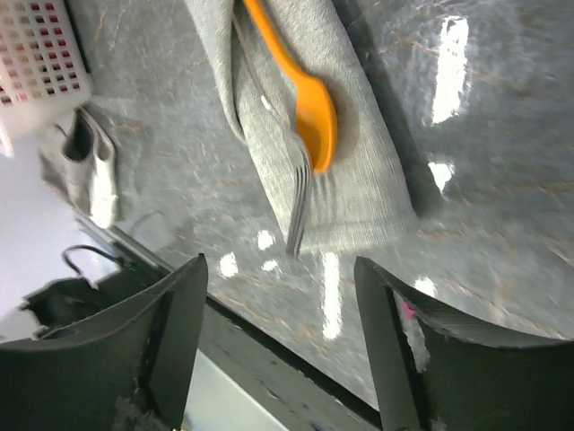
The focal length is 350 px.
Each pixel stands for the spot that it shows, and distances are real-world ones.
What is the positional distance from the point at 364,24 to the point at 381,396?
150mm

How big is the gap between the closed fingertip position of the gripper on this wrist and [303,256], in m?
0.107

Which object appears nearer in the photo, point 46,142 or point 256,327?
point 256,327

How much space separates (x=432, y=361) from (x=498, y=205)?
0.334ft

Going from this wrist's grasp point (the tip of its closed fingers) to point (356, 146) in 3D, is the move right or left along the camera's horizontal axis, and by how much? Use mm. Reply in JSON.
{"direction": "right", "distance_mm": 35}

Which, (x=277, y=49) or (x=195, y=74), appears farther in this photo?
(x=195, y=74)

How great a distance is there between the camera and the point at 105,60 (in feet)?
1.140

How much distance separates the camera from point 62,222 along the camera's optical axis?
0.733 meters

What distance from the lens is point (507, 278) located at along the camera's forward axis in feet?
0.517

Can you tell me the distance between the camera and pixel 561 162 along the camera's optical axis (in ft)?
0.415

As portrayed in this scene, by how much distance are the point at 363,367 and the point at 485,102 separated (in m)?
0.199

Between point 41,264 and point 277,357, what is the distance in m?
0.627

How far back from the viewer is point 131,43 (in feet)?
0.986

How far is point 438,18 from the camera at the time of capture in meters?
0.135

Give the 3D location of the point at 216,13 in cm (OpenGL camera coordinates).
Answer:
(-3.5, 10.3, -17.6)

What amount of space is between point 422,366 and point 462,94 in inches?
4.38

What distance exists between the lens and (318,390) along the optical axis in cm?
31.8

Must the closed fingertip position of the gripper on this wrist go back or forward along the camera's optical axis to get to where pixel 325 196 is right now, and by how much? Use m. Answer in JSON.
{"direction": "forward", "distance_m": 0.043}

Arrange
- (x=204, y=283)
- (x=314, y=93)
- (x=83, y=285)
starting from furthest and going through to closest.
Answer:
1. (x=83, y=285)
2. (x=314, y=93)
3. (x=204, y=283)

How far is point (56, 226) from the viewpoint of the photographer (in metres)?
0.725

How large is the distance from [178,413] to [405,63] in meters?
0.159

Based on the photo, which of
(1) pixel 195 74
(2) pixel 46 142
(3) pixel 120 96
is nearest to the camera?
(1) pixel 195 74

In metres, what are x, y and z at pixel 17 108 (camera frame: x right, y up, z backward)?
(-0.251, 0.101, -0.325)

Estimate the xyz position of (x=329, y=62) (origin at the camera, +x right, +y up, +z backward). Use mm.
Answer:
(20, 68, -155)

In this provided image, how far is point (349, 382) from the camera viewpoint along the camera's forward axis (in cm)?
27.9

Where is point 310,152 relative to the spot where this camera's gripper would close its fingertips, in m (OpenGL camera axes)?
(0.015, 0.054, -0.031)
